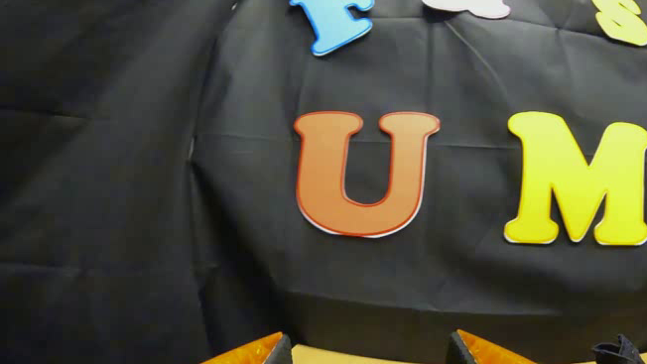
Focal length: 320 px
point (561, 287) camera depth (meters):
0.533
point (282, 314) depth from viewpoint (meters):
0.754
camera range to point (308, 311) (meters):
0.727
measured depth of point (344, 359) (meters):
0.677
